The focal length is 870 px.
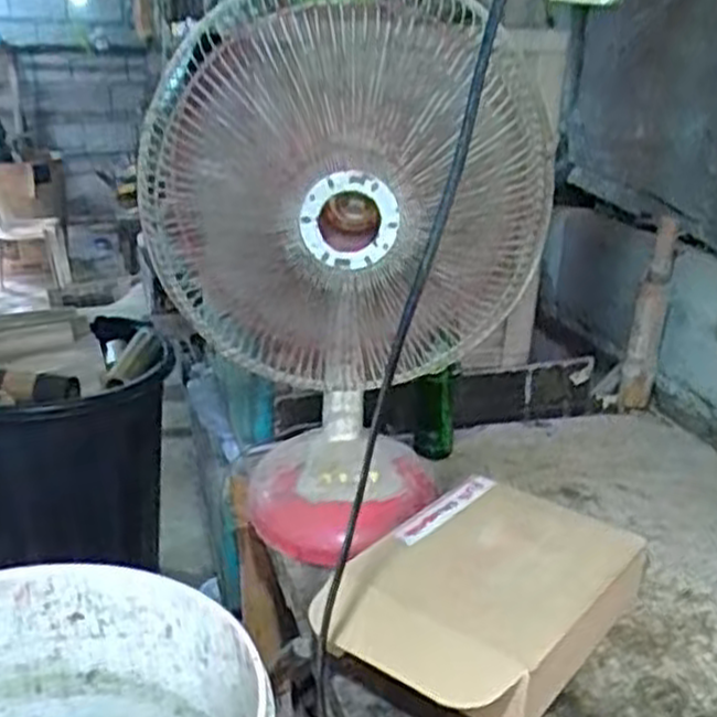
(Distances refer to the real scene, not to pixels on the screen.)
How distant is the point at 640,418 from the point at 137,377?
830mm

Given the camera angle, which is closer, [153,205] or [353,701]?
[353,701]

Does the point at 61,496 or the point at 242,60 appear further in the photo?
the point at 61,496

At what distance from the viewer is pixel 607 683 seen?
0.793 metres

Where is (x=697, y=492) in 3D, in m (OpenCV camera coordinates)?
(0.433, 0.171, 1.119)

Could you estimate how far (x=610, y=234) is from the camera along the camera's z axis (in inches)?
63.06

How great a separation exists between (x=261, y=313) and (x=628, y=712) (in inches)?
20.13

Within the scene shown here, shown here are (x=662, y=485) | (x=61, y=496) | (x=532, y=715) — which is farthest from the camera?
(x=61, y=496)

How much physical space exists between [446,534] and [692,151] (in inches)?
33.28

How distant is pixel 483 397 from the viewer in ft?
4.243

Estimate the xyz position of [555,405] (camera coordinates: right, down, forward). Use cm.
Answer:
(30.1, 7.2, 133.9)

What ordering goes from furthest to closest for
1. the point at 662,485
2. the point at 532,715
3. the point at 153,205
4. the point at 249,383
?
the point at 249,383
the point at 662,485
the point at 153,205
the point at 532,715

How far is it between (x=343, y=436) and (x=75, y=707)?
42.5 centimetres

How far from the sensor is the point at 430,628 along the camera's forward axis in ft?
2.461

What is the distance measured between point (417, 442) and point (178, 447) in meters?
1.351

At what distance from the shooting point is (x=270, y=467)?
1.094m

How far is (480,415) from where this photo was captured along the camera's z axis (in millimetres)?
1295

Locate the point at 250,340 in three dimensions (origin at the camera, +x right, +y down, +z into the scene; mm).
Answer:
(-117, -20, 945)

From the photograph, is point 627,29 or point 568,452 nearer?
point 568,452

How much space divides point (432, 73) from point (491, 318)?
0.266 meters

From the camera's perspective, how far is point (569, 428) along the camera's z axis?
4.293 ft

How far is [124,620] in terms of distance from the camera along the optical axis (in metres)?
0.895

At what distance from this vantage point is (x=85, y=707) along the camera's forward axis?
92.8 centimetres
